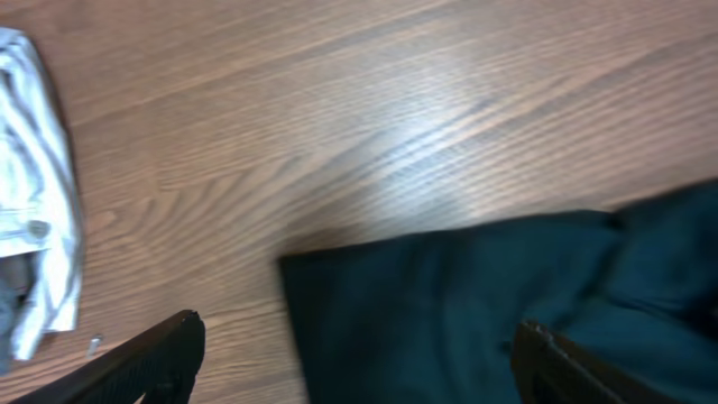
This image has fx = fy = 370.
Q: What lateral correction lines the TCP up with the cloth @ (40,229) (millimeters)? No need to be exact. Format: JSON Count left as positive.
A: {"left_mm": 282}
Q: I need the approach-axis distance from the fingertips to the cloth @ (40,229). (in millimeters) No need to be exact. Format: JSON
A: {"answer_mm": 204}
